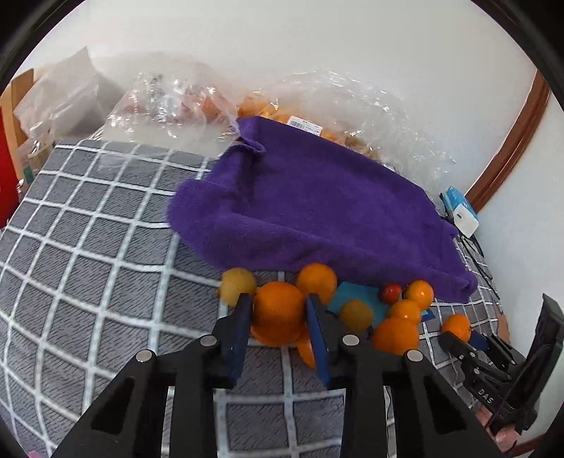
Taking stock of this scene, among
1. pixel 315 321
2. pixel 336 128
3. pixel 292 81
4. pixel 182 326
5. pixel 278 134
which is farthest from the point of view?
pixel 336 128

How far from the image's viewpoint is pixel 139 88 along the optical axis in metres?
0.183

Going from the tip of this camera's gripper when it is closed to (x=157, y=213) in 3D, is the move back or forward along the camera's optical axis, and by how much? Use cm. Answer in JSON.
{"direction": "forward", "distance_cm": 2.9}

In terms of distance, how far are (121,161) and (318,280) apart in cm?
22.3

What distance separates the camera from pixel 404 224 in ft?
0.938

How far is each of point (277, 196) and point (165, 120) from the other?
0.170m

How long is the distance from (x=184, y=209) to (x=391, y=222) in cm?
26.3

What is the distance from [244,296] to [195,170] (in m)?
0.152

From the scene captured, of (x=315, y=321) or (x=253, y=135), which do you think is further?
(x=253, y=135)

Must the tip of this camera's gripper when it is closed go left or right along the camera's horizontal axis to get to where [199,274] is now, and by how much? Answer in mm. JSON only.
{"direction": "left", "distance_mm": 56}

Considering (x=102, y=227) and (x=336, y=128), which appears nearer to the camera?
(x=102, y=227)

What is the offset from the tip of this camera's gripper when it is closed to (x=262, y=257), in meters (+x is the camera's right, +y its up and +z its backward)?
(-0.011, 0.026, -0.020)

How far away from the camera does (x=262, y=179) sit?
227mm

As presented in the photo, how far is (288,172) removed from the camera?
25.4 cm

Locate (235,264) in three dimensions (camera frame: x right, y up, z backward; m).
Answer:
(-0.030, -0.014, -0.148)

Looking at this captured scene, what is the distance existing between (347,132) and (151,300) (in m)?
0.410

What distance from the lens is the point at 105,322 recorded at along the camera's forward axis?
98 millimetres

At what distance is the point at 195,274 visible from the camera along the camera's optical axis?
0.143m

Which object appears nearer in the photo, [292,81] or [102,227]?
[102,227]

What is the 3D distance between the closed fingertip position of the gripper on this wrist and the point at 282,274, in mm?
40

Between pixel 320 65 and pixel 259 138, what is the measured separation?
249mm

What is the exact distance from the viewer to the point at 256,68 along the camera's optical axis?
318mm

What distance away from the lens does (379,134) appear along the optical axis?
361mm

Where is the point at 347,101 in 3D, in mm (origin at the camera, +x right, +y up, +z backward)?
(128, 271, -329)

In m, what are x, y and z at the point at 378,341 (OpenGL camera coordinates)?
(0.075, -0.073, -0.140)

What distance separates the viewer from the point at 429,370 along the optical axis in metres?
0.054

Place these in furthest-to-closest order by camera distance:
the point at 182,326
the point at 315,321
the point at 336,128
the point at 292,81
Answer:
the point at 336,128, the point at 292,81, the point at 182,326, the point at 315,321
